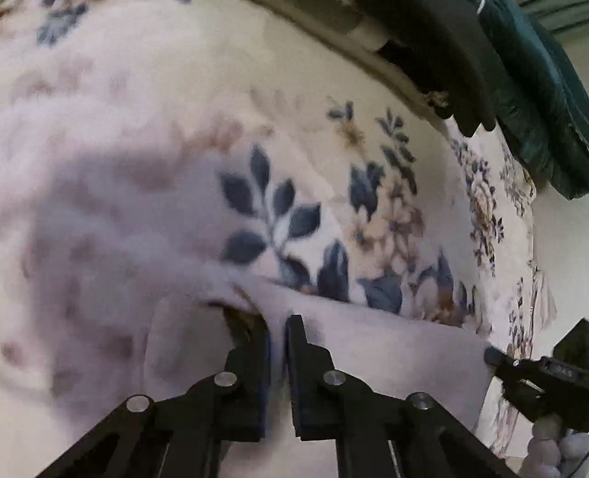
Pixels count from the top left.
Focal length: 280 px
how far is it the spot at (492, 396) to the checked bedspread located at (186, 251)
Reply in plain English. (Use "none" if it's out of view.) none
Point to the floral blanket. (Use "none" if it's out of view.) (143, 88)
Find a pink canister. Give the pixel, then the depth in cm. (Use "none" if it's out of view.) none
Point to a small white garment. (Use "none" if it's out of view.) (373, 350)
